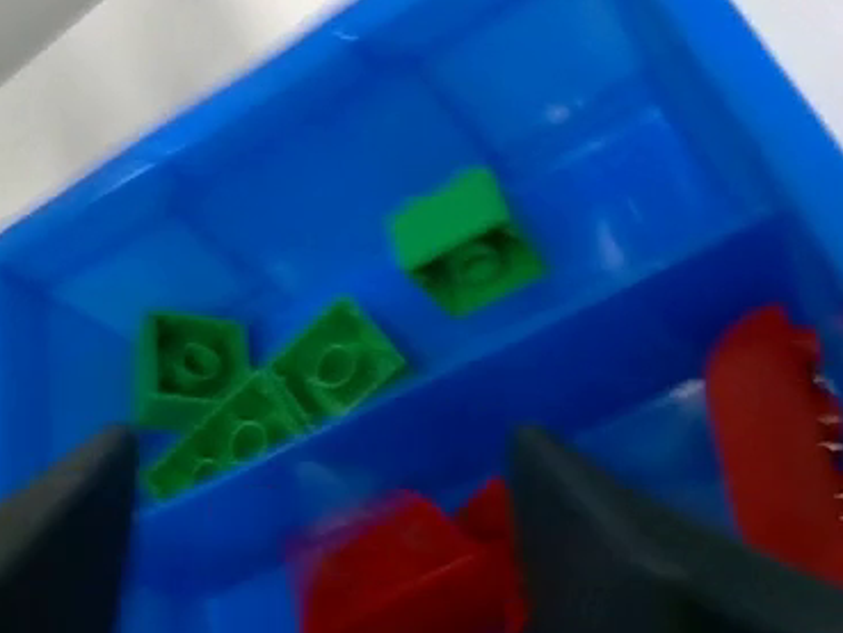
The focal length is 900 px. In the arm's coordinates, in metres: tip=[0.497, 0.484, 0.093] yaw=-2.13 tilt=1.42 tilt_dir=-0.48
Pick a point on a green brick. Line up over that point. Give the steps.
Green brick: pixel (462, 247)
Going straight down, the gripper lands at: (470, 552)
Error right in the picture ≈ 0.004 m
Error up in the picture ≈ 0.084 m
Picture right, in the arm's axes = (cos(yaw), sin(yaw)) = (cos(-2.13), sin(-2.13)) = (-0.531, -0.848)
Picture up, in the arm's axes = (-sin(yaw), cos(yaw)) = (0.848, -0.531)
Move = error right × picture right + error up × picture up = 0.004 × (-0.531, -0.848) + 0.084 × (0.848, -0.531) = (0.069, -0.048) m
New position = tip + move = (0.497, 0.484) + (0.069, -0.048) = (0.566, 0.436) m
Distance to move = √(0.069² + (-0.048)²) = 0.084 m
Lined up to begin with (within 0.02 m)? 0.084 ≥ 0.02, so no
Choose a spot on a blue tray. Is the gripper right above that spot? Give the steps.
Blue tray: pixel (558, 49)
Going straight down, the gripper lands at: (470, 552)
Error right in the picture ≈ 0.042 m
Error up in the picture ≈ 0.122 m
Picture right, in the arm's axes = (cos(yaw), sin(yaw)) = (cos(-2.13), sin(-2.13)) = (-0.531, -0.848)
Picture up, in the arm's axes = (-sin(yaw), cos(yaw)) = (0.848, -0.531)
Move = error right × picture right + error up × picture up = 0.042 × (-0.531, -0.848) + 0.122 × (0.848, -0.531) = (0.081, -0.100) m
New position = tip + move = (0.497, 0.484) + (0.081, -0.100) = (0.578, 0.384) m
Distance to move = √(0.081² + (-0.100)²) = 0.129 m
Lined up (within 0.02 m)? 0.129 ≥ 0.02, so no
